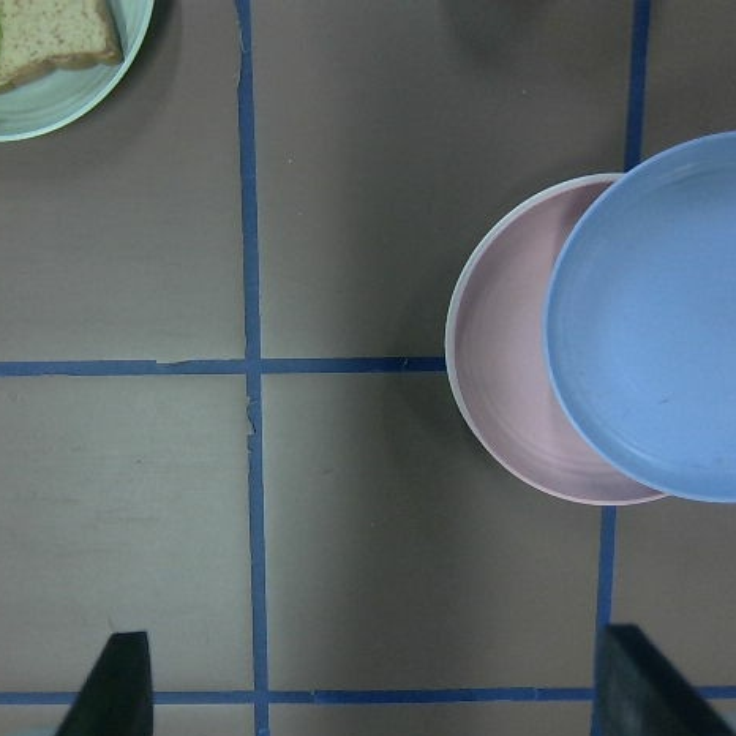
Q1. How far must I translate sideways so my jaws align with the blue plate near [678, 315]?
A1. Right: 21.9 centimeters

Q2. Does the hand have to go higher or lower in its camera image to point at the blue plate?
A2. Up

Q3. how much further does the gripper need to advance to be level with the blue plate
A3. ~31.9 centimeters

